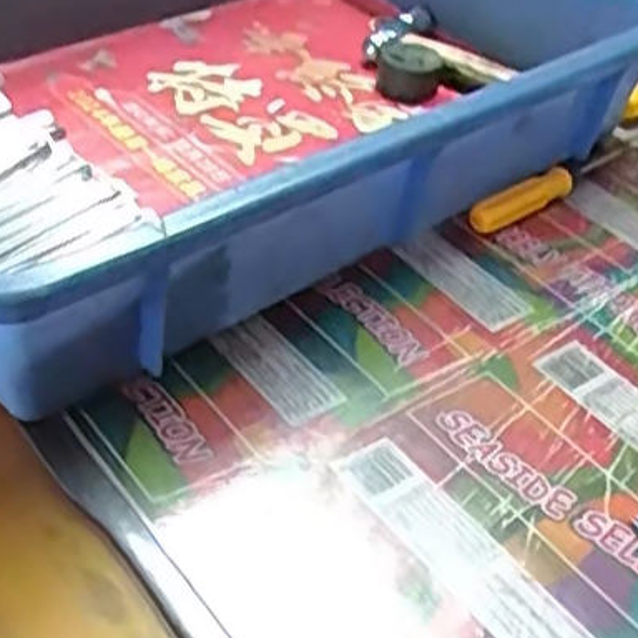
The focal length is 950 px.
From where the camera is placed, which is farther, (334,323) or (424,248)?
(424,248)

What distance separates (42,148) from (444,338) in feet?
0.667

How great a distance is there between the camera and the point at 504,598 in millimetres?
324

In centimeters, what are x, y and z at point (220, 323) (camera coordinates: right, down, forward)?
(-4.1, 0.2, 39.4)

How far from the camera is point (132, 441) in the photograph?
1.153 ft

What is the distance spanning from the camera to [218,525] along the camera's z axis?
1.083ft

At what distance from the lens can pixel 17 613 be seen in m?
0.293

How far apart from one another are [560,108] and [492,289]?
0.110m

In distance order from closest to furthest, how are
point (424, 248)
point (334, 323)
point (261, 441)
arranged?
point (261, 441) < point (334, 323) < point (424, 248)

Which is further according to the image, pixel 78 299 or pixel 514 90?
pixel 514 90

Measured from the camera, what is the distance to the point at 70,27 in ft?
1.903

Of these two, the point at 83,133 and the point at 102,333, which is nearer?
the point at 102,333

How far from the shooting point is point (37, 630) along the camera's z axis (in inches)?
11.47

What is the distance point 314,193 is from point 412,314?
8.6 centimetres

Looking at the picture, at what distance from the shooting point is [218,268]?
1.198 ft

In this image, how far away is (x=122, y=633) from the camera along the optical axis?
296 mm

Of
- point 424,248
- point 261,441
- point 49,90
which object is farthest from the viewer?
point 49,90

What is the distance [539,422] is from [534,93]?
0.516 feet

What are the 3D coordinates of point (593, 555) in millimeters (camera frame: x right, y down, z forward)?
(100, 87, 348)

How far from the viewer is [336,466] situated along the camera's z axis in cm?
36.2

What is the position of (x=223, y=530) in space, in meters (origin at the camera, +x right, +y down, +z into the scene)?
(-0.034, 0.075, 0.328)
